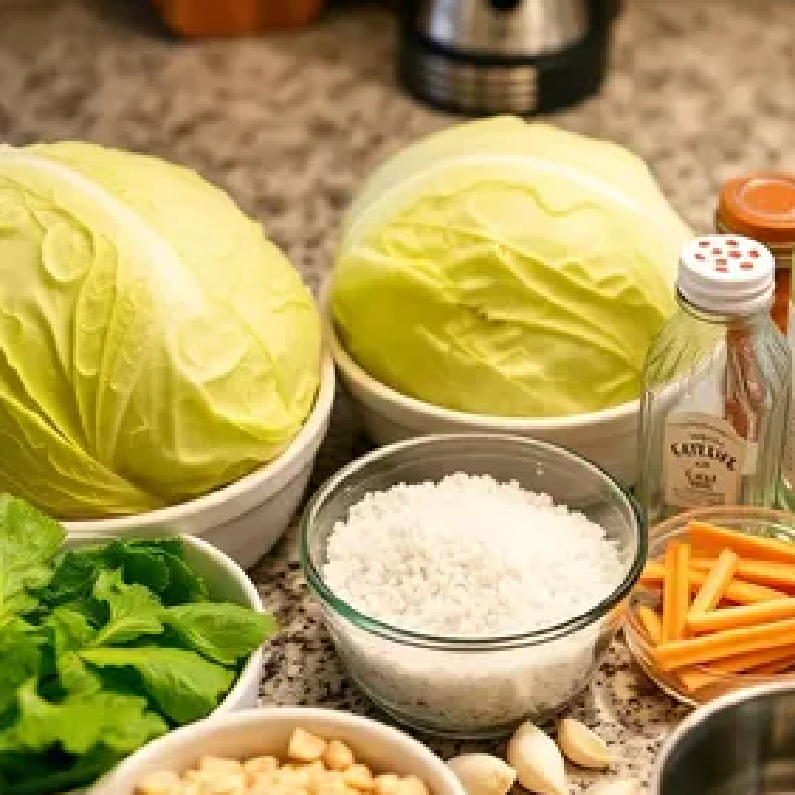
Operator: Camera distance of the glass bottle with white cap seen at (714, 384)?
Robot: 112 cm
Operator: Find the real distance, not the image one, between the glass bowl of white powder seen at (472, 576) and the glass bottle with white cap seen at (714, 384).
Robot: 13 cm
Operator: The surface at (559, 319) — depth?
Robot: 115 cm
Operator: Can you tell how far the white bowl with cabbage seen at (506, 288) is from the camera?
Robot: 115 cm
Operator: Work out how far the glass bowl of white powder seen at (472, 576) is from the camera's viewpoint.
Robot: 108 cm
